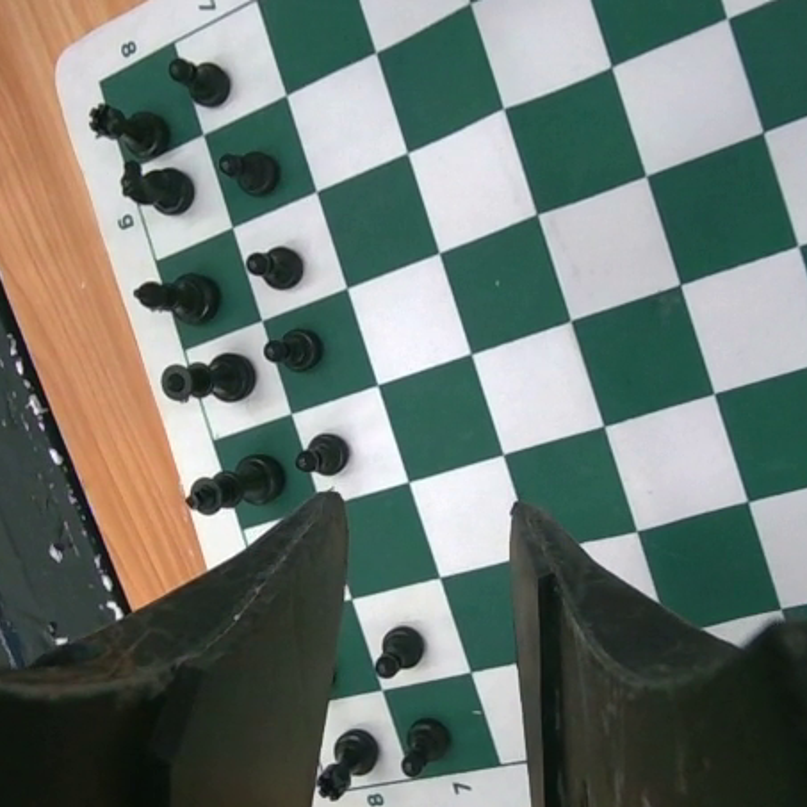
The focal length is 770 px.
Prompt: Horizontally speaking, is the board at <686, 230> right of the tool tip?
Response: yep

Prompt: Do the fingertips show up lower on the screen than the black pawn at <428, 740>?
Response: nope

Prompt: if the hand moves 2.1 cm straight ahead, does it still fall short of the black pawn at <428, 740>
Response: nope

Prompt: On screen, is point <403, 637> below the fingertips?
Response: yep

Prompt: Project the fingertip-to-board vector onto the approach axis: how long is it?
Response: ~12.3 cm

